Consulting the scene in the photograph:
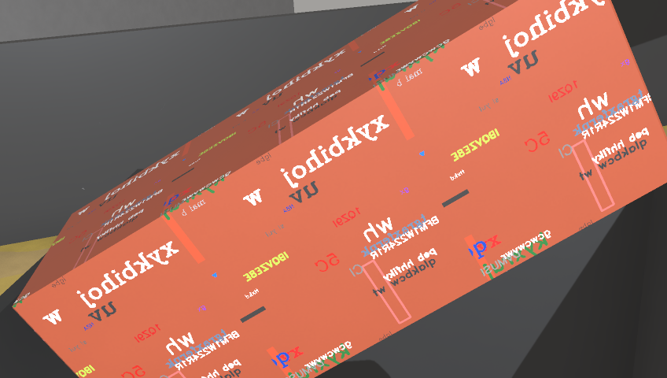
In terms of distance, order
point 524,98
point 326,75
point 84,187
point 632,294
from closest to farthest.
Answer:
point 524,98 < point 326,75 < point 632,294 < point 84,187

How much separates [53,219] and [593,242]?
1.830 feet

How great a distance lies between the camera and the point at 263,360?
218 millimetres

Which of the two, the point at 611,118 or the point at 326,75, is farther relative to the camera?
the point at 326,75

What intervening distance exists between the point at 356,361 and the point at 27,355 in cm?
18.6

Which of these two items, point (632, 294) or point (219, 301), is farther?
point (632, 294)

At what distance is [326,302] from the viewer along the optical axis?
0.696 feet

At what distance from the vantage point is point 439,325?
0.359 metres

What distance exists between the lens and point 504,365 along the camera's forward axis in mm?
364

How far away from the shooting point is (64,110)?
675mm

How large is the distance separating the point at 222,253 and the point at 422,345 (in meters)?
0.192

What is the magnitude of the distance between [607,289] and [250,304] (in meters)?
0.212

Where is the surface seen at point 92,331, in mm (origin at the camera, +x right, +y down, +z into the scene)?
(-74, 44, 208)

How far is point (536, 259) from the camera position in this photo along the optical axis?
13.42 inches

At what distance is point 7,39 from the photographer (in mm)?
2748

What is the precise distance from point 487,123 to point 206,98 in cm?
55.9

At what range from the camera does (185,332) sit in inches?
8.33

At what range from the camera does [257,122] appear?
0.742 ft

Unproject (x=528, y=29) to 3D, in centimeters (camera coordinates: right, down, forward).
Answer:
(5.3, -4.4, 18.6)

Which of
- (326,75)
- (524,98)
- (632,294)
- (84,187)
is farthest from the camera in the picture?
(84,187)

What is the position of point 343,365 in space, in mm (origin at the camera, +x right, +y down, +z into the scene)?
(5, 96, 373)

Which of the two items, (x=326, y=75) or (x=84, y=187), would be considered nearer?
(x=326, y=75)

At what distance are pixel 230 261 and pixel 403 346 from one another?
18.6cm
